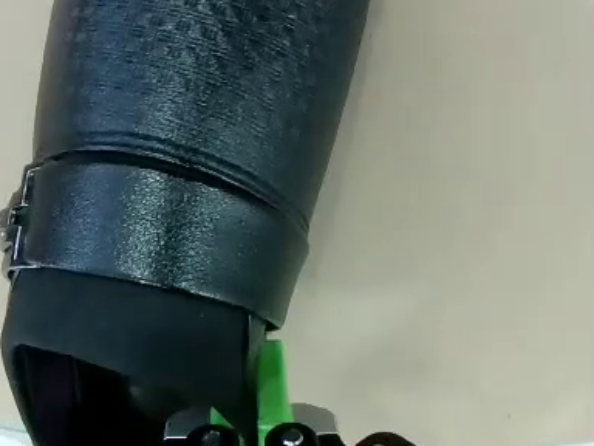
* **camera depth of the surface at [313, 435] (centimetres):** 10
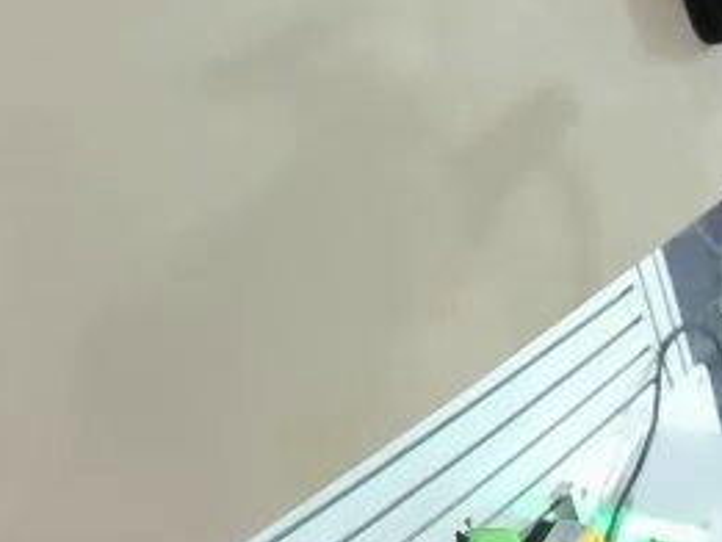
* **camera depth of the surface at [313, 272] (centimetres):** 50
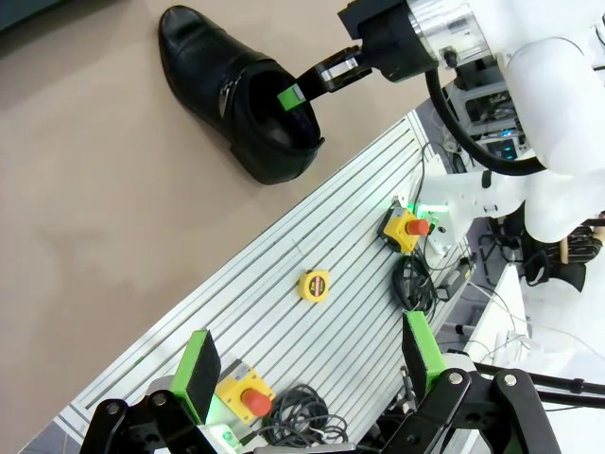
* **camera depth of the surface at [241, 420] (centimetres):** 54
